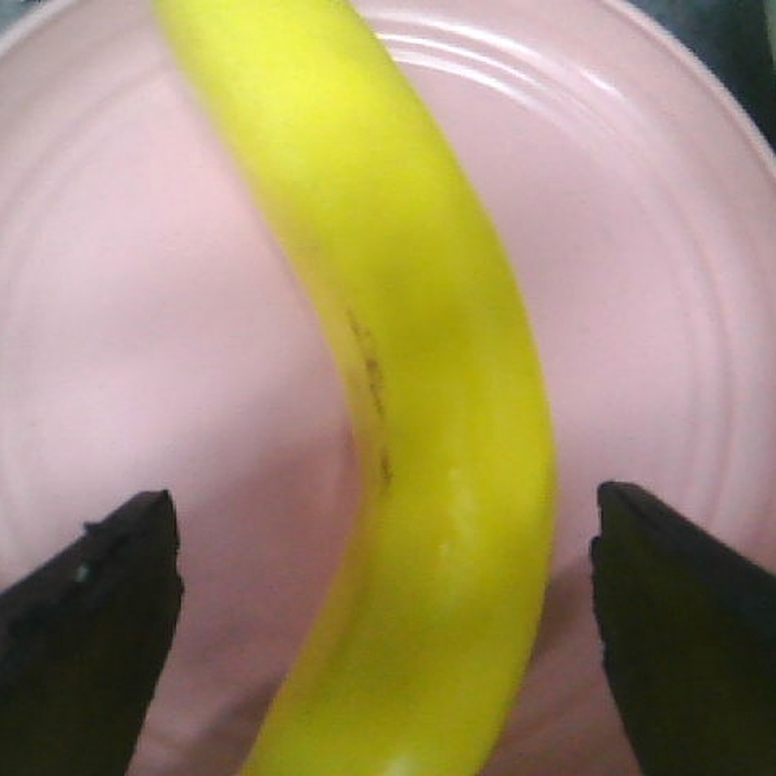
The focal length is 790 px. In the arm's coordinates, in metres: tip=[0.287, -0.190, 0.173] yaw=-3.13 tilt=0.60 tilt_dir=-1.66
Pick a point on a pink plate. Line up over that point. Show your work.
Pink plate: pixel (89, 327)
Where the gripper would land: (373, 578)
Offset right in the picture ~ -0.061 m
Offset up in the picture ~ 0.050 m
Picture right, in the arm's axes = (cos(yaw), sin(yaw)) = (cos(-3.13), sin(-3.13)) = (-1.000, -0.012)
Picture up, in the arm's axes = (-sin(yaw), cos(yaw)) = (0.012, -1.000)
Move = offset right * picture right + offset up * picture up = -0.061 * (-1.000, -0.012) + 0.050 * (0.012, -1.000) = (0.062, -0.049) m
Target = tip + move = (0.287, -0.190) + (0.062, -0.049) = (0.349, -0.239) m
Length of the move = sqrt(0.062**2 + (-0.049)**2) = 0.079 m
Already lined up (within 0.02 m)? 0.079 >= 0.02, so no
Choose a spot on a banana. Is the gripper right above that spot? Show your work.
Banana: pixel (403, 679)
Where the gripper would land: (373, 578)
Offset right in the picture ~ 0.005 m
Offset up in the picture ~ -0.015 m
Picture right, in the arm's axes = (cos(yaw), sin(yaw)) = (cos(-3.13), sin(-3.13)) = (-1.000, -0.012)
Picture up, in the arm's axes = (-sin(yaw), cos(yaw)) = (0.012, -1.000)
Move = offset right * picture right + offset up * picture up = 0.005 * (-1.000, -0.012) + (-0.015) * (0.012, -1.000) = (-0.005, 0.015) m
Target = tip + move = (0.287, -0.190) + (-0.005, 0.015) = (0.282, -0.175) m
Length of the move = sqrt((-0.005)**2 + 0.015**2) = 0.016 m
Lined up (within 0.02 m)? 0.016 < 0.02, so yes
